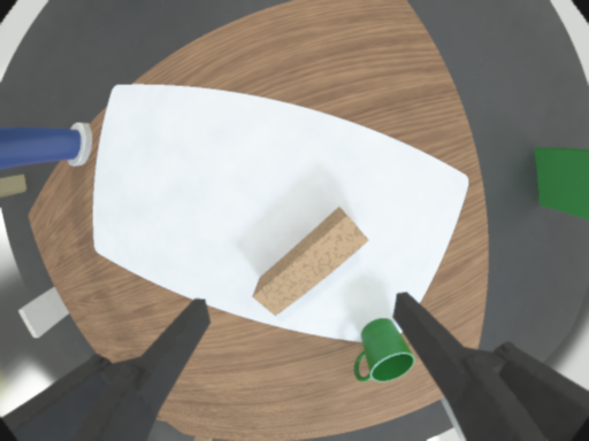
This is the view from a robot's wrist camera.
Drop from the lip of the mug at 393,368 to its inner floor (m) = 0.090
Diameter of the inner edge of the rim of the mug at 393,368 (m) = 0.070
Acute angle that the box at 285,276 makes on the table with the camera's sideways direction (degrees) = 44
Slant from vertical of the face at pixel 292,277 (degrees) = 90
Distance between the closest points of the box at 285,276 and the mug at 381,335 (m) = 0.151
